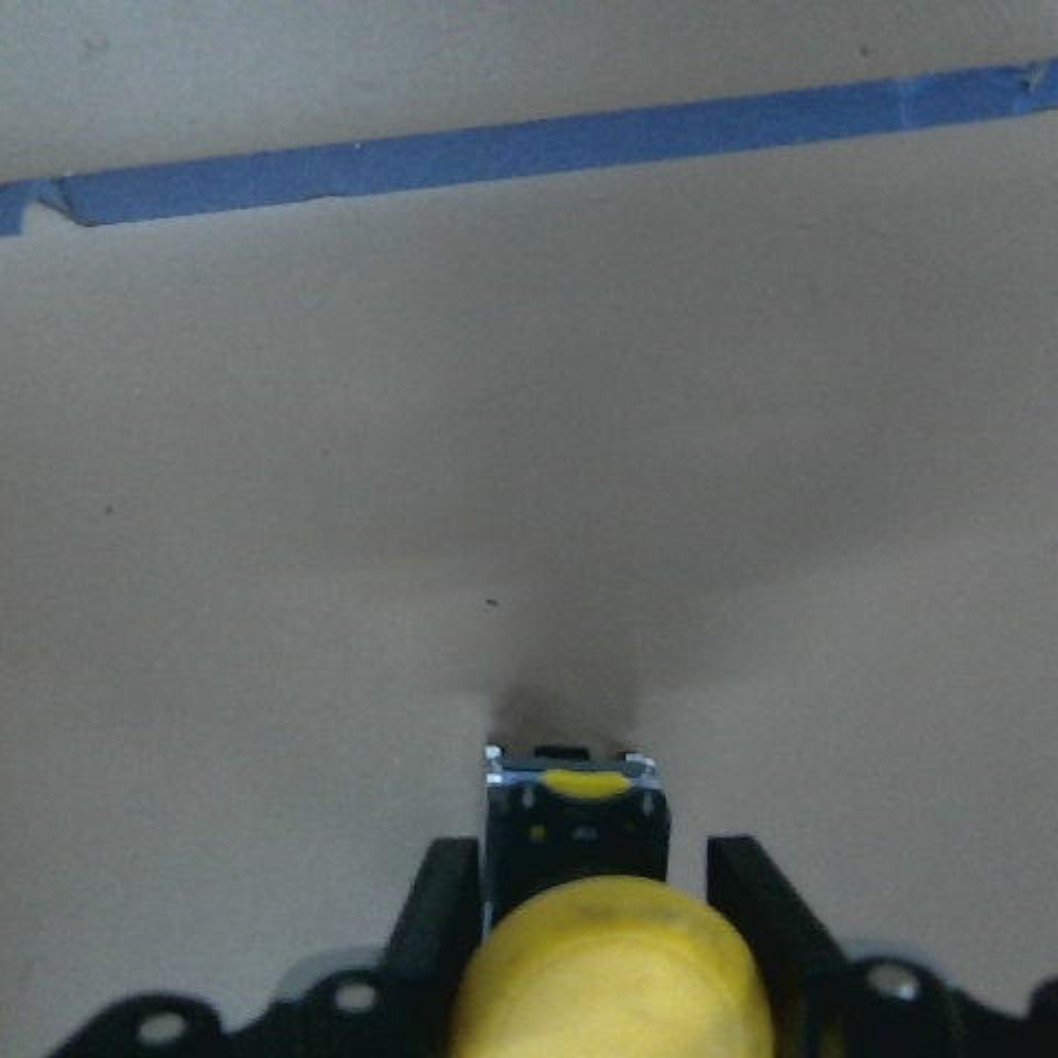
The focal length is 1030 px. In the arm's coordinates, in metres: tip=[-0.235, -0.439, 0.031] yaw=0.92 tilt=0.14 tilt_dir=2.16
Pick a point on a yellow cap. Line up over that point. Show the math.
Yellow cap: at (607, 968)
Going straight down, the gripper lands at: (591, 898)
Error right in the image ≈ -0.002 m
Error up in the image ≈ 0.006 m (as if seen from straight overhead; perspective puts the point's pixel below the landing spot)
Image right, in the arm's axes = (cos(yaw), sin(yaw)) = (cos(0.92), sin(0.92)) = (0.606, 0.796)
Image up, in the arm's axes = (-sin(yaw), cos(yaw)) = (-0.796, 0.606)
Move = error right × image right + error up × image up = -0.002 × (0.606, 0.796) + 0.006 × (-0.796, 0.606) = (-0.006, 0.002) m
New position = tip + move = (-0.235, -0.439) + (-0.006, 0.002) = (-0.241, -0.437) m
Distance to move = √((-0.006)² + 0.002²) = 0.006 m
Lined up before the move (within 0.02 m)? 0.006 < 0.02, so yes
